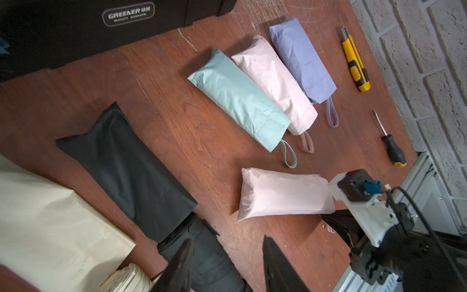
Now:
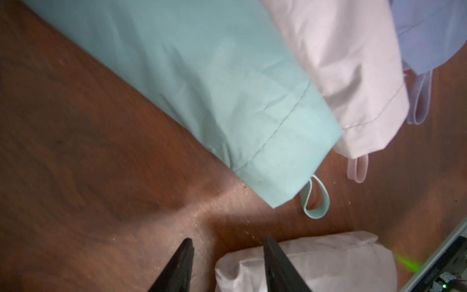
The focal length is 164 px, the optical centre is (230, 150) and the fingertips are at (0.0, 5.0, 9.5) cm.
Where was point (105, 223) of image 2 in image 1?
[208, 158]
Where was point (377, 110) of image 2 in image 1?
[301, 114]
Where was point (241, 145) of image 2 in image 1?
[256, 124]
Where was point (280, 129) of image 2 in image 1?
[268, 119]
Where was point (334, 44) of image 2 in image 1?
[281, 94]
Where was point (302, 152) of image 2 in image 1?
[277, 127]
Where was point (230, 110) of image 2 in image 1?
[253, 112]
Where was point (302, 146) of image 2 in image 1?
[277, 125]
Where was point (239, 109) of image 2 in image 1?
[255, 112]
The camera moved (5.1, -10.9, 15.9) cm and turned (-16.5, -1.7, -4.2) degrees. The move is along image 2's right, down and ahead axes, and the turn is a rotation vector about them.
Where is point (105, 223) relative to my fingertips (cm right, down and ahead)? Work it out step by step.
In image 1: (208, 158)
Lens distortion: small
Corrected for the turn = (208, 158) rotated by (16.5, 1.7, 4.2) degrees = (214, 109)
Disparity in y = 109 - 223 = -114 px
Pixels from centre = 109 - 150 = -41 px
Depth = (focal length × move down - pixels from centre × move ahead) / disparity = (164 × (-10.9) - (-41) × 15.9) / (-114) = (-1787.6 - (-651.9)) / (-114) = -1135.7 / (-114) = 10.0 cm
Right of the camera ≈ -7.6 cm
Down from the camera ≈ 4.2 cm
From the fingertips = (right, down, depth) - fingertips = (-7.6, 4.2, 10.0) - (0.0, 5.0, 9.5) = (-7.6, -0.8, 0.5) cm
Between the fingers? no
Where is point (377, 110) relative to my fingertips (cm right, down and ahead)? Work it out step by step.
In image 1: (301, 114)
Lens distortion: small
Corrected for the turn = (301, 114) rotated by (16.5, 1.7, 4.2) degrees = (320, 65)
Disparity in x = 320 - 377 = -57 px
Pixels from centre = 320 - 230 = 90 px
Depth = (focal length × move right - pixels from centre × move ahead) / disparity = (164 × 5.1 - 90 × 15.9) / (-57) = (836.4 - 1431) / (-57) = -594.6 / (-57) = 10.4 cm
Right of the camera ≈ 9.4 cm
Down from the camera ≈ -2.4 cm
From the fingertips = (right, down, depth) - fingertips = (9.4, -2.4, 10.4) - (0.0, 5.0, 9.5) = (9.4, -7.4, 0.9) cm
Between the fingers? no
